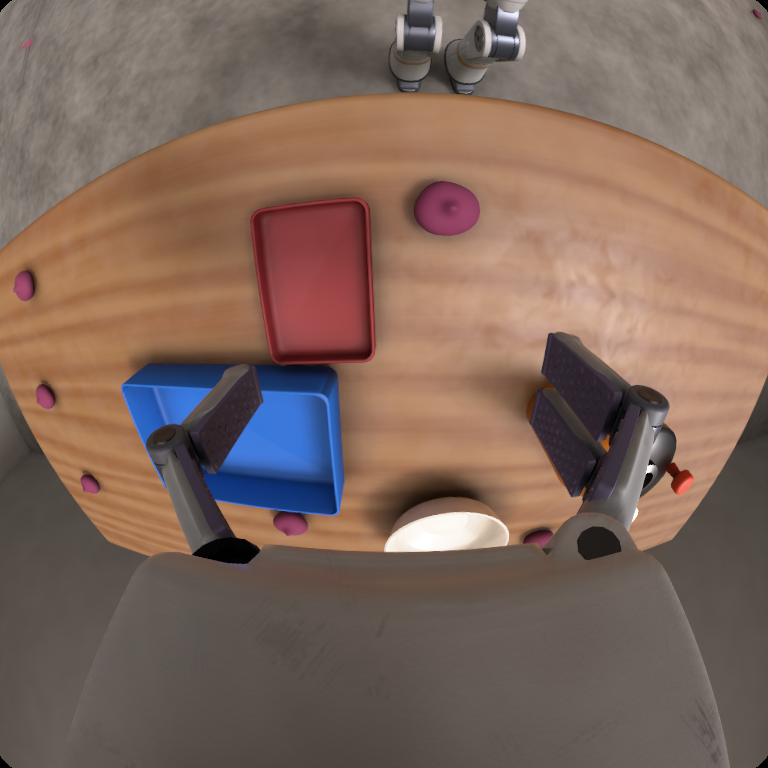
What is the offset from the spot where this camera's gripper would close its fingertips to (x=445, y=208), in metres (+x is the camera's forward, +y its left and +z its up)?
(0.061, -0.035, 0.116)

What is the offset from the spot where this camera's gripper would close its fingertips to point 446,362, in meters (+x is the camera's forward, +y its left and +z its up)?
(0.149, -0.049, 0.018)

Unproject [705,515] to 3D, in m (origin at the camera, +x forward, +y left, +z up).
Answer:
(1.037, -1.784, -0.730)

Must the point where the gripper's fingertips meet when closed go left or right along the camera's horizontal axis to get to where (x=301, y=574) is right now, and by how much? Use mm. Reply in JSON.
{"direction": "left", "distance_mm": 17}

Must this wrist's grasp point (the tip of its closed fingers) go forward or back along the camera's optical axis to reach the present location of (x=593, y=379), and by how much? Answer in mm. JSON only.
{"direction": "back", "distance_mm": 45}

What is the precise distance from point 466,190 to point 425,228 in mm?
42

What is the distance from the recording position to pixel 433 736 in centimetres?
1.7

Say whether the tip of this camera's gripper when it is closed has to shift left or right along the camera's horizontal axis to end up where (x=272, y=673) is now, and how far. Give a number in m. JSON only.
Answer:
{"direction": "left", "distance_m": 0.018}

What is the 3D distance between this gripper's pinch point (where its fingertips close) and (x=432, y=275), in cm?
14.4

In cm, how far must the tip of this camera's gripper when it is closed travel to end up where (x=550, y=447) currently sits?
6.7

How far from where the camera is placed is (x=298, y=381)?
25.4 centimetres

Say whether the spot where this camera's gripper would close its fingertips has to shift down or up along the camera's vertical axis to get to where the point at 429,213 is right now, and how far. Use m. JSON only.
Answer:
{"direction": "up", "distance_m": 0.116}

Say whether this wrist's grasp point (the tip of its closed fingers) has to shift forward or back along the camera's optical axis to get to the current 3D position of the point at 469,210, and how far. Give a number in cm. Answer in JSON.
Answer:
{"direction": "forward", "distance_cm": 6.6}

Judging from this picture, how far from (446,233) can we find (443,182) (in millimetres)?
38

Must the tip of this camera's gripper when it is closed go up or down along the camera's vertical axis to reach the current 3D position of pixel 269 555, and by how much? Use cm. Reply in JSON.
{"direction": "down", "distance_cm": 2.7}

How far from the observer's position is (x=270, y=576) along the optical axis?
35 millimetres

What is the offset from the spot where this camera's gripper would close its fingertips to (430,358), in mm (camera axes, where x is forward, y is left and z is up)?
(148, -34, 21)

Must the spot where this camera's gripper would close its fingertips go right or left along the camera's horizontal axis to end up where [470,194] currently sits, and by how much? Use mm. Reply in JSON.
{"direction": "right", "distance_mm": 55}

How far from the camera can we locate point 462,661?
0.079ft

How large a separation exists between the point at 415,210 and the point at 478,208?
4.6cm
